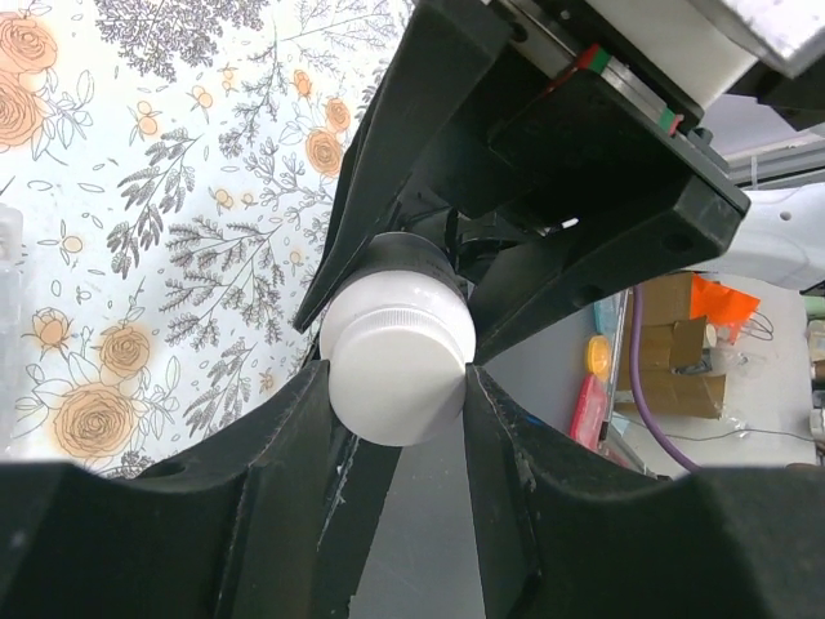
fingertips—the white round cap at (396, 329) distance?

23 mm

